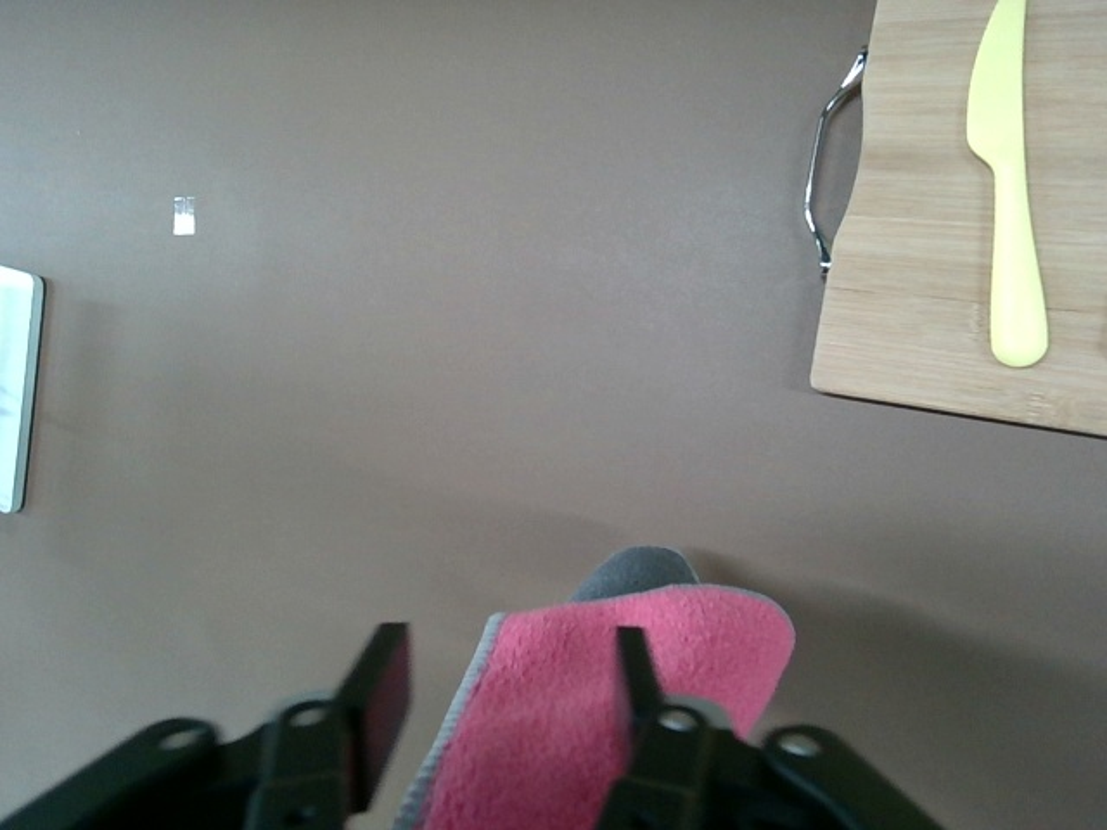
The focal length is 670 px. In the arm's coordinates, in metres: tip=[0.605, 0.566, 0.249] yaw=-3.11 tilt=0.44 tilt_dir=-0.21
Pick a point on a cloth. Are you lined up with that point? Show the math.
Cloth: pixel (571, 725)
Going straight down, the gripper lands at: (530, 648)
Gap right in the picture ≈ 0.017 m
Gap up in the picture ≈ -0.012 m
Picture right, in the arm's axes = (cos(yaw), sin(yaw)) = (cos(-3.11), sin(-3.11)) = (-1.000, -0.032)
Picture up, in the arm's axes = (-sin(yaw), cos(yaw)) = (0.032, -1.000)
Move = gap right × picture right + gap up × picture up = 0.017 × (-1.000, -0.032) + (-0.012) × (0.032, -1.000) = (-0.017, 0.011) m
Goal = tip + move = (0.605, 0.566) + (-0.017, 0.011) = (0.588, 0.577) m
Length of the move = √((-0.017)² + 0.011²) = 0.02025 m
Lined up (within 0.02 m)? 0.02025 ≥ 0.02, so no
